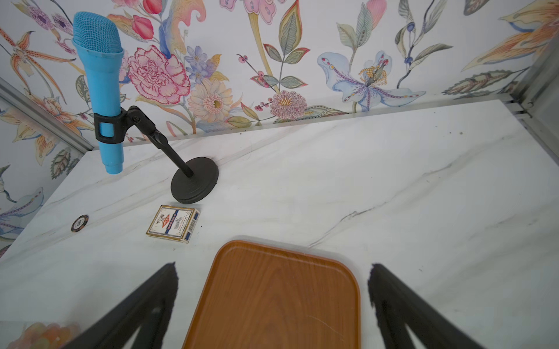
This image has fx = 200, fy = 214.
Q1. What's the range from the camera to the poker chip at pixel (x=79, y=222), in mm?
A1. That's 476 millimeters.

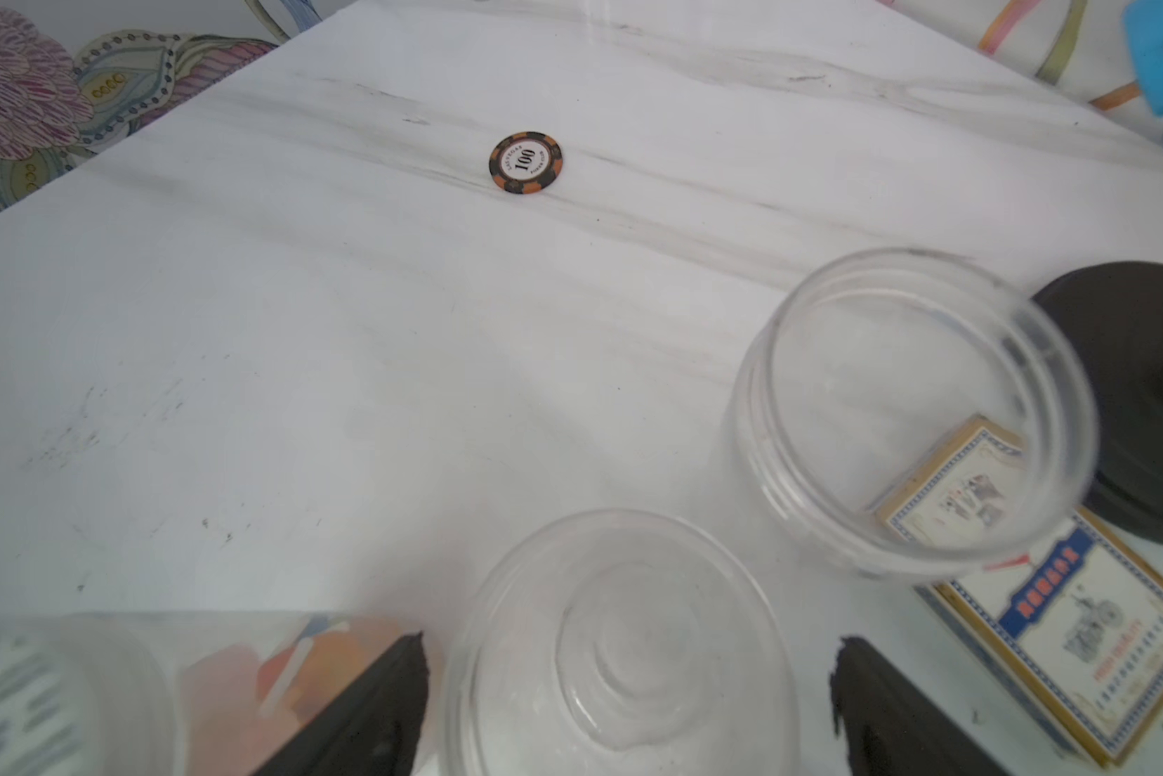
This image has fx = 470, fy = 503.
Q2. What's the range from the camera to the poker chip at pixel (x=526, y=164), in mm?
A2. That's 254 millimeters.

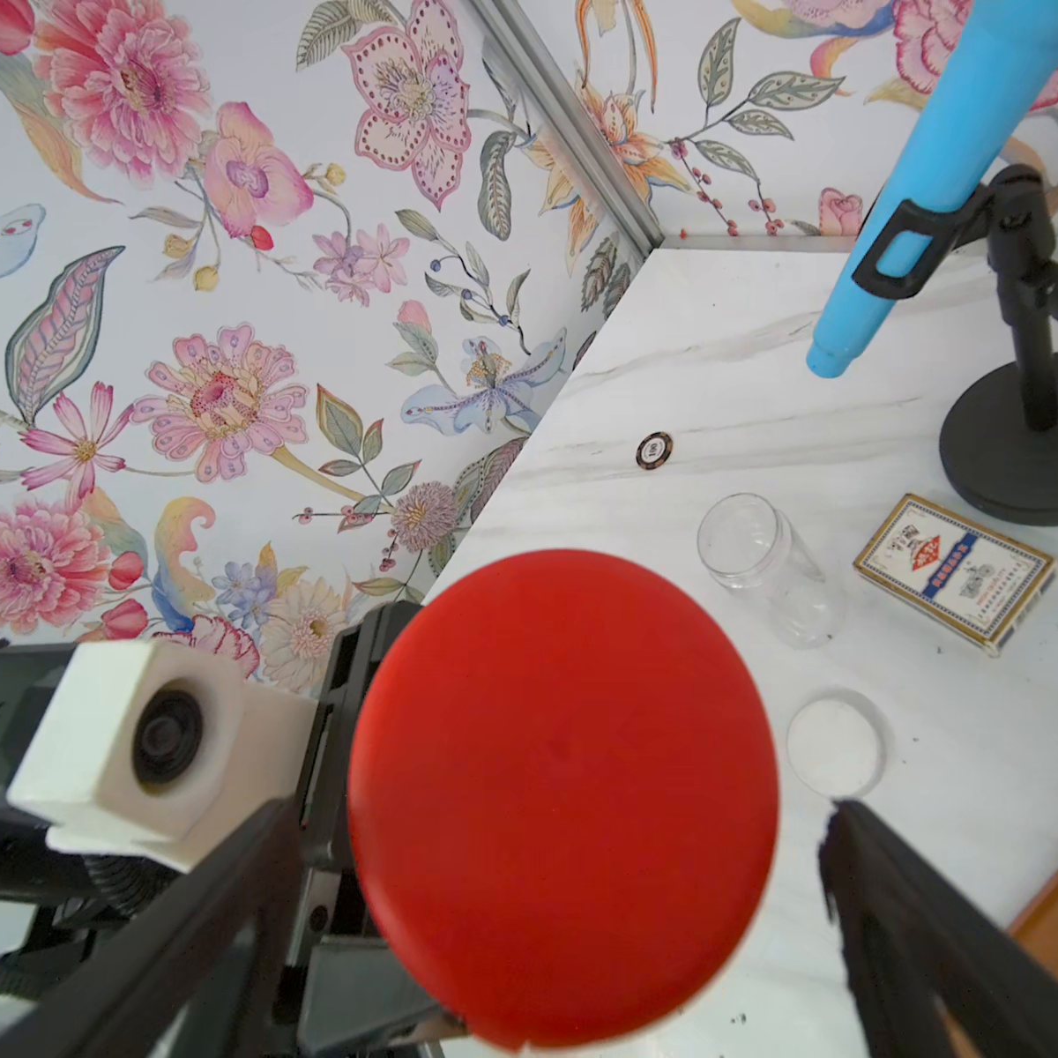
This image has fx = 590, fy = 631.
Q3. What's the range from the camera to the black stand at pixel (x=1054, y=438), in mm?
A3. That's 357 millimeters.

